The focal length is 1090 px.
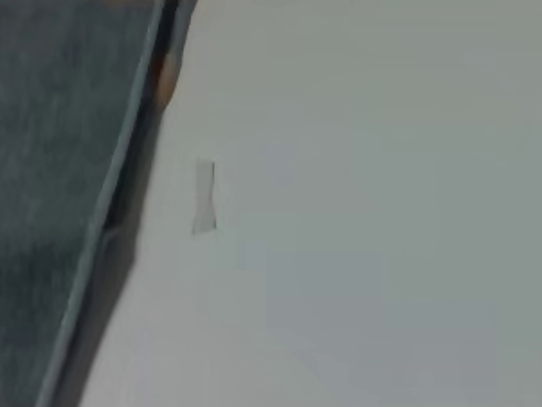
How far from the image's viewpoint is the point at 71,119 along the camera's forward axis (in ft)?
1.72

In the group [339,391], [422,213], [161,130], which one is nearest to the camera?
[339,391]

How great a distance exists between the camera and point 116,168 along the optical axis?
49.5 centimetres

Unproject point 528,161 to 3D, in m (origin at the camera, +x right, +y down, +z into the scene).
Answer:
(0.113, -0.019, 0.474)

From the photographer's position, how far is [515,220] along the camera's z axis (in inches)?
17.90

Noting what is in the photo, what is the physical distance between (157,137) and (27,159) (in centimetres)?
5.8

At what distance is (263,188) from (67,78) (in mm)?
119

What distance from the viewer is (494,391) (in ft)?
1.33

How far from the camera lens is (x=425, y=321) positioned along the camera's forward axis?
0.43 metres

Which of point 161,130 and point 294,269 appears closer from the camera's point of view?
point 294,269

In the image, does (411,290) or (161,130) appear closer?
(411,290)

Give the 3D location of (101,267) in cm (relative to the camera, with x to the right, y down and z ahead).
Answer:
(-7.1, 2.7, 47.3)

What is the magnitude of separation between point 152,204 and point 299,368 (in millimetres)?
113

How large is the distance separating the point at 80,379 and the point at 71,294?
3.5 centimetres

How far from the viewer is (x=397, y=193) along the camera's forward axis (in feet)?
1.56

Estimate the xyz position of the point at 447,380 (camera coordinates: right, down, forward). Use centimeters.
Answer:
(6.7, 6.8, 41.4)

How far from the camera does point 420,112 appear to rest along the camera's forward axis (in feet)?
1.65

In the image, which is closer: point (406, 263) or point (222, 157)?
point (406, 263)

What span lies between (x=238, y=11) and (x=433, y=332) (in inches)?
8.76

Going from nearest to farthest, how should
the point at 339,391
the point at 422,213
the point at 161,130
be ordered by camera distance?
the point at 339,391, the point at 422,213, the point at 161,130

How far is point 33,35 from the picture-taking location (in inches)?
22.27

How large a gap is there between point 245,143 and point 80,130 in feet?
0.25

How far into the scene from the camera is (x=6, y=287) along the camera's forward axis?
46.8cm
